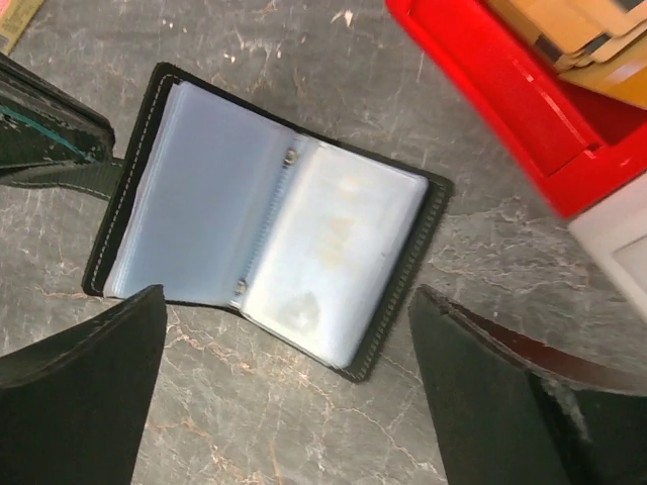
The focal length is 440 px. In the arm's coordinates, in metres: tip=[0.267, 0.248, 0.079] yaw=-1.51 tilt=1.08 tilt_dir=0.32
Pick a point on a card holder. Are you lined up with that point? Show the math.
Card holder: pixel (268, 219)
Spot straight below the gripper: (345, 295)
Error right in the image ≈ -0.036 m
Error up in the image ≈ 0.037 m
Image right, in the arm's axes = (cos(yaw), sin(yaw)) = (cos(-1.51), sin(-1.51)) = (0.061, -0.998)
Image up, in the arm's axes = (-sin(yaw), cos(yaw)) = (0.998, 0.061)
Move = error right × image right + error up × image up = -0.036 × (0.061, -0.998) + 0.037 × (0.998, 0.061) = (0.035, 0.038) m
Target = tip + move = (0.267, 0.248) + (0.035, 0.038) = (0.302, 0.286) m
Distance to move = √(0.035² + 0.038²) = 0.052 m
Lined up (within 0.02 m)? 0.052 ≥ 0.02, so no
